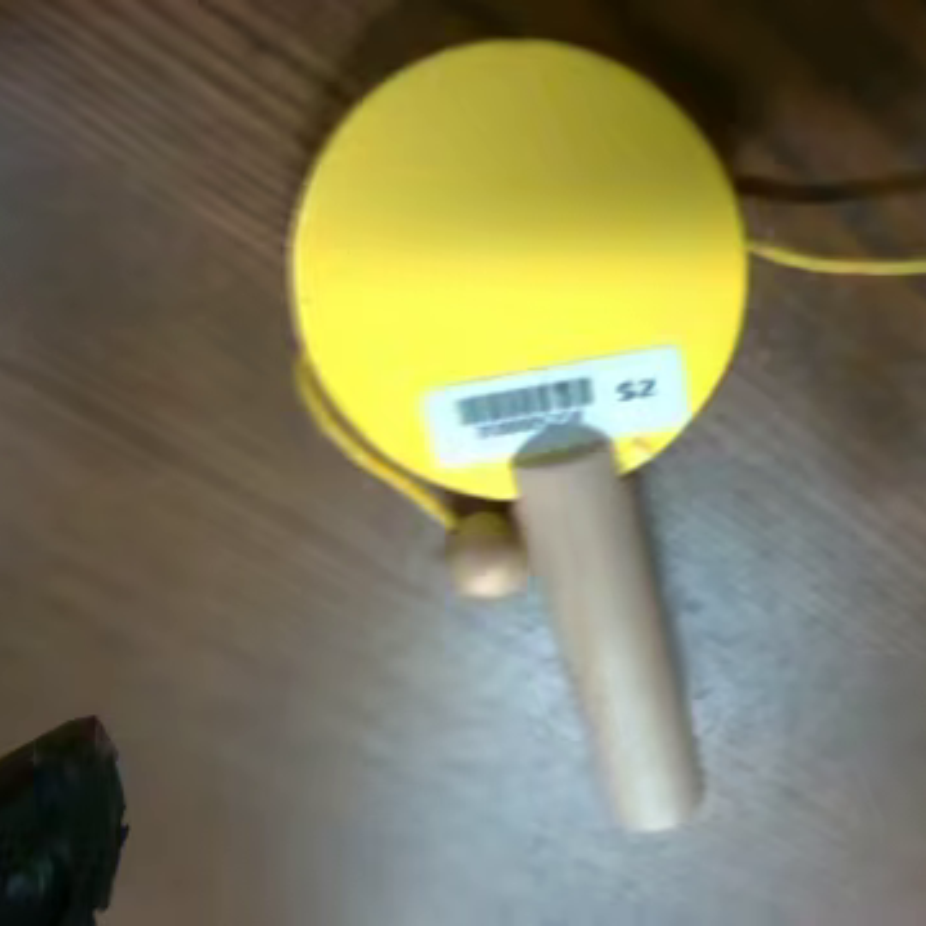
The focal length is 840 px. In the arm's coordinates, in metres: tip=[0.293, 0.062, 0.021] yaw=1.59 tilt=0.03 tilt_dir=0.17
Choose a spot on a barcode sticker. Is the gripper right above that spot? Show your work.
Barcode sticker: at (616, 394)
Going straight down, the gripper lands at: (519, 593)
Error right in the picture ≈ 0.012 m
Error up in the picture ≈ 0.036 m
Picture right, in the arm's axes = (cos(yaw), sin(yaw)) = (cos(1.59), sin(1.59)) = (-0.019, 1.000)
Picture up, in the arm's axes = (-sin(yaw), cos(yaw)) = (-1.000, -0.019)
Move = error right * picture right + error up * picture up = 0.012 * (-0.019, 1.000) + 0.036 * (-1.000, -0.019) = (-0.036, 0.011) m
Target = tip + move = (0.293, 0.062) + (-0.036, 0.011) = (0.257, 0.073) m
Length of the move = sqrt((-0.036)^2 + 0.011^2) = 0.038 m
Lined up (within 0.02 m)? 0.038 >= 0.02, so no
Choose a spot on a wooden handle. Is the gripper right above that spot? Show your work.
Wooden handle: at (574, 510)
Going straight down, the gripper lands at: (519, 593)
Error right in the picture ≈ 0.007 m
Error up in the picture ≈ 0.022 m
Picture right, in the arm's axes = (cos(yaw), sin(yaw)) = (cos(1.59), sin(1.59)) = (-0.019, 1.000)
Picture up, in the arm's axes = (-sin(yaw), cos(yaw)) = (-1.000, -0.019)
Move = error right * picture right + error up * picture up = 0.007 * (-0.019, 1.000) + 0.022 * (-1.000, -0.019) = (-0.022, 0.007) m
Target = tip + move = (0.293, 0.062) + (-0.022, 0.007) = (0.271, 0.069) m
Length of the move = sqrt((-0.022)^2 + 0.007^2) = 0.023 m
Lined up (within 0.02 m)? 0.023 >= 0.02, so no
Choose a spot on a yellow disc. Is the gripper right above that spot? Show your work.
Yellow disc: at (518, 232)
Going straight down, the gripper lands at: (519, 593)
Error right in the picture ≈ 0.000 m
Error up in the picture ≈ 0.055 m
Picture right, in the arm's axes = (cos(yaw), sin(yaw)) = (cos(1.59), sin(1.59)) = (-0.019, 1.000)
Picture up, in the arm's axes = (-sin(yaw), cos(yaw)) = (-1.000, -0.019)
Move = error right * picture right + error up * picture up = 0.000 * (-0.019, 1.000) + 0.055 * (-1.000, -0.019) = (-0.055, -0.001) m
Target = tip + move = (0.293, 0.062) + (-0.055, -0.001) = (0.238, 0.061) m
Length of the move = sqrt((-0.055)^2 + (-0.001)^2) = 0.055 m
Lined up (within 0.02 m)? 0.055 >= 0.02, so no
